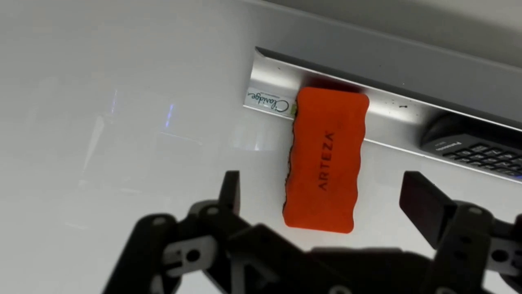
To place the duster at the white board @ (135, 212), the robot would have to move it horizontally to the left in the image.
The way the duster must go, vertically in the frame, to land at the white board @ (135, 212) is down.
